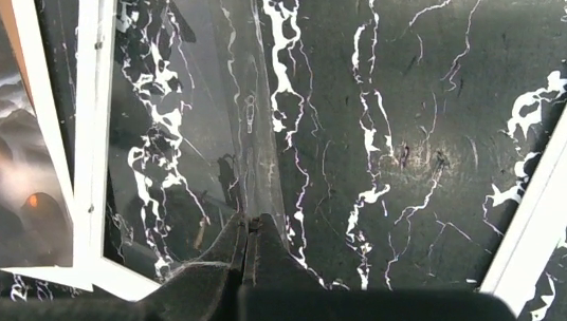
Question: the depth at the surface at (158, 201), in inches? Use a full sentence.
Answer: The range from the camera to the surface at (158, 201) is 15.2 in.

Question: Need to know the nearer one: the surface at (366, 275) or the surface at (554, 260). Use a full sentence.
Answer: Looking at the surface at (366, 275) and the surface at (554, 260), the camera sits closer to the surface at (554, 260).

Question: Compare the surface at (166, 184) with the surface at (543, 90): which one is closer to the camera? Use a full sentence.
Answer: Of the surface at (166, 184) and the surface at (543, 90), the one in front from the camera's view is the surface at (543, 90).

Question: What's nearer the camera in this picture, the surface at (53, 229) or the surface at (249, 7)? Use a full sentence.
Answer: The surface at (53, 229) and the surface at (249, 7) differ in depth, and the closer of them is the surface at (249, 7).

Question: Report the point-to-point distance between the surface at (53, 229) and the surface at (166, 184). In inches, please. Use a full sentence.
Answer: The Euclidean distance from the surface at (53, 229) to the surface at (166, 184) measures 6.0 in.

